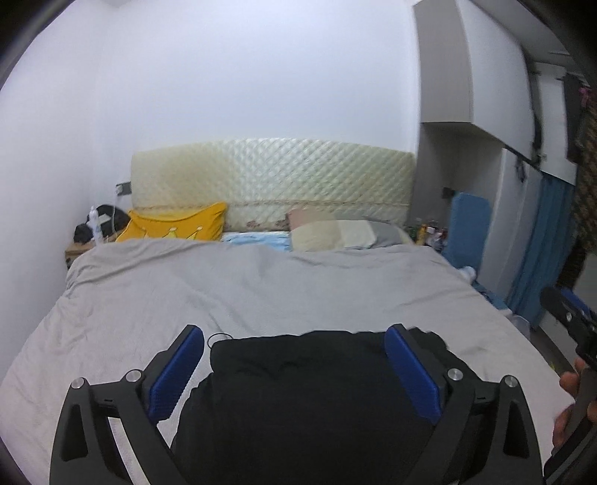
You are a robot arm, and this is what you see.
far object the blue panel @ <468, 227> vs the grey bedspread @ <261, 291> - The blue panel
the quilted cream headboard @ <272, 187> camera distance - 119.7 cm
the yellow pillow @ <175, 227> to the beige pillow @ <331, 235> dist - 77.2 cm
the light blue cloth @ <257, 236> camera range - 114.2 cm
nearer the camera, pixel <137, 240> or the yellow pillow @ <175, 227> - Pixel <137, 240>
the blue panel @ <468, 227>–the grey bedspread @ <261, 291> distance - 107.9 cm
the beige pillow @ <331, 235> camera depth - 105.7 cm
nearest pick (pixel <386, 286>, pixel <305, 230>) - Pixel <386, 286>
